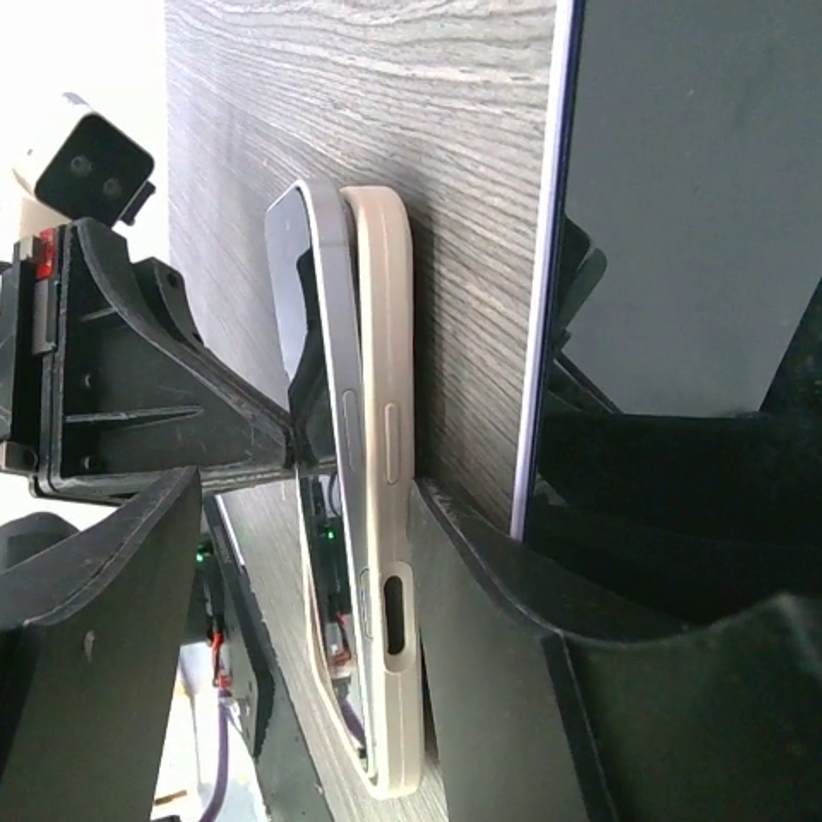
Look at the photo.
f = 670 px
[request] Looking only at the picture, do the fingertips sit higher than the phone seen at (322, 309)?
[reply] no
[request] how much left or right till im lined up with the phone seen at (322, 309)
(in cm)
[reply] right: 0.5
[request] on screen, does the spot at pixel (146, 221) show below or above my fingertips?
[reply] above
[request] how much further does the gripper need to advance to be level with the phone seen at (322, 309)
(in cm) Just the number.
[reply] 2.4
